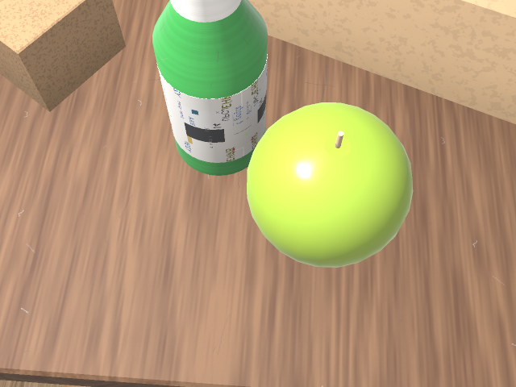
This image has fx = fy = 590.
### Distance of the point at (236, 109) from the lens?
28.0cm

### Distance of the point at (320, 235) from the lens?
25.8cm

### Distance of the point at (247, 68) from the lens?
25.9cm

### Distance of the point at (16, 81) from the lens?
35.1cm

